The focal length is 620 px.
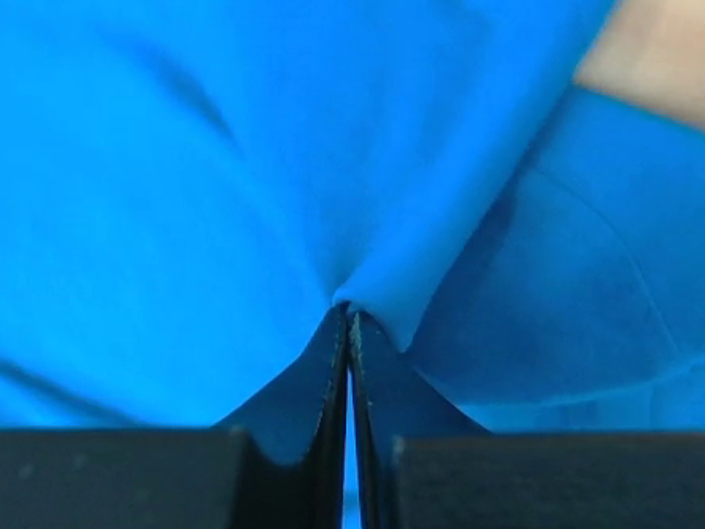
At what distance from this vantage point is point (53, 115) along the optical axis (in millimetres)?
174

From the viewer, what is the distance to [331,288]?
170 mm

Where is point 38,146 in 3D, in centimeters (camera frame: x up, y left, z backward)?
(3.4, 9.2, -17.8)

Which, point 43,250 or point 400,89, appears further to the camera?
point 43,250

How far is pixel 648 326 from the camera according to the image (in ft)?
0.50

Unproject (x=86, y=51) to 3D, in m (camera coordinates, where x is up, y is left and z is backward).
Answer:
(0.058, 0.073, -0.166)

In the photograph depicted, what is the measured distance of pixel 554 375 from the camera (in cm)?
16.2

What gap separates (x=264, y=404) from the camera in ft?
0.30

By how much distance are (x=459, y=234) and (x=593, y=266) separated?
3.4 centimetres

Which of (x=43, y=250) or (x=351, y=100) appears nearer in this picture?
(x=351, y=100)

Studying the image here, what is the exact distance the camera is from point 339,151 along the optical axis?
0.16 metres

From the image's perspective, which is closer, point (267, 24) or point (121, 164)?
point (267, 24)

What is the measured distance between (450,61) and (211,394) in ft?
0.39

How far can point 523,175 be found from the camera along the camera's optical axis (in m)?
0.15

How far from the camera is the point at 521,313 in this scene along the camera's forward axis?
16.0 centimetres

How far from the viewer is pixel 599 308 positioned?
0.507 ft

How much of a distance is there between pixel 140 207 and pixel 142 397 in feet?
0.20

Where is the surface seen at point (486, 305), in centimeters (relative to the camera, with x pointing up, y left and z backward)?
(-1.1, -3.5, -16.1)

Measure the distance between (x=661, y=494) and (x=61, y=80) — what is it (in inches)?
7.12

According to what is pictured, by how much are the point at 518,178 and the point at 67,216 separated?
5.13 inches
